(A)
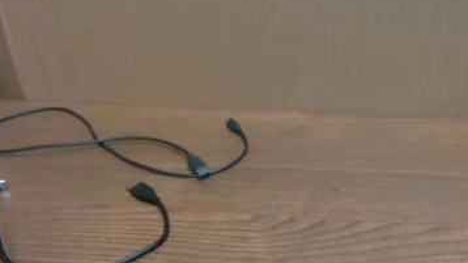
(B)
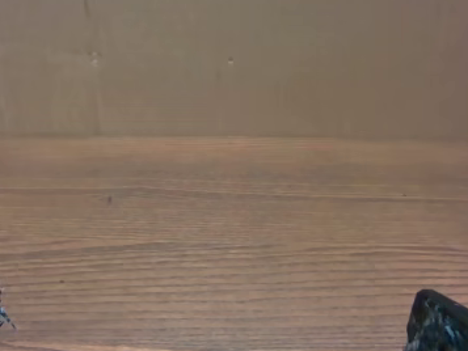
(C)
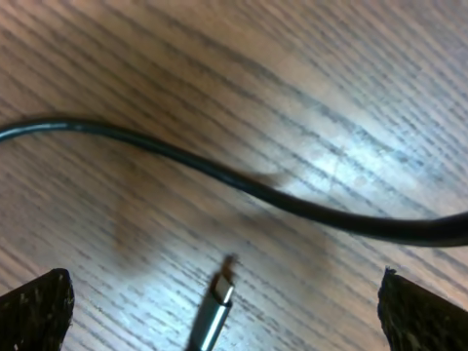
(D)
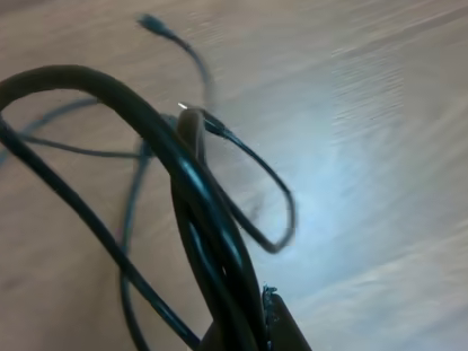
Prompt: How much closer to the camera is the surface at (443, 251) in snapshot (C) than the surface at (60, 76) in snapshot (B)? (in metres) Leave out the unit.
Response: 0.471

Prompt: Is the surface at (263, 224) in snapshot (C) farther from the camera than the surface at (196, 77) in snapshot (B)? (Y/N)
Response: N

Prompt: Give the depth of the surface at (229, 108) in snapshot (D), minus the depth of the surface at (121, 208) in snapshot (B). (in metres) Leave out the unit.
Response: -0.086

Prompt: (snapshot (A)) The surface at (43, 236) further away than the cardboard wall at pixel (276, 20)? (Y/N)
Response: N

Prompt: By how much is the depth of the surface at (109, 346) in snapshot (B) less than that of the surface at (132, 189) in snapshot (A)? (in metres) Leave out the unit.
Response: 0.151

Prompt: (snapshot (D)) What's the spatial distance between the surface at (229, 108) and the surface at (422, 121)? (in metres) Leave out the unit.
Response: 0.202

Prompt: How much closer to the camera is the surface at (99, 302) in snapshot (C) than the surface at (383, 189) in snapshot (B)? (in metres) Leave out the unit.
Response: 0.389

